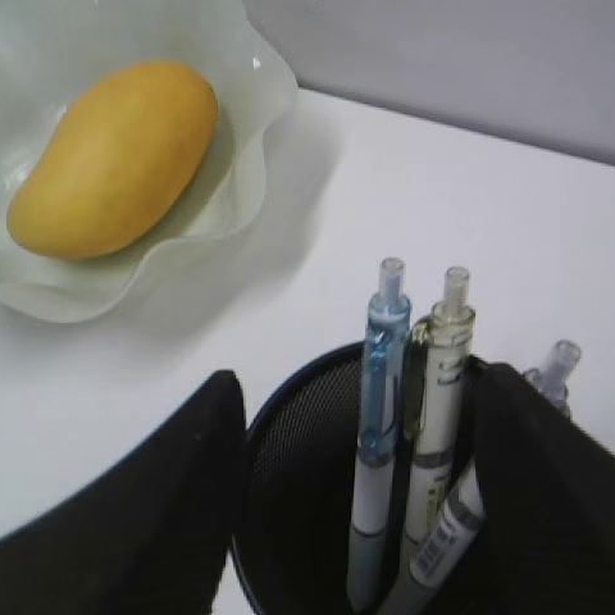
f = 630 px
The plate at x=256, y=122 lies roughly 21.8 centimetres from the fingertips.
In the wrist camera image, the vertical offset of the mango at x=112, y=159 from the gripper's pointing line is 0.8 centimetres up.
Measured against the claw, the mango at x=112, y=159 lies left.
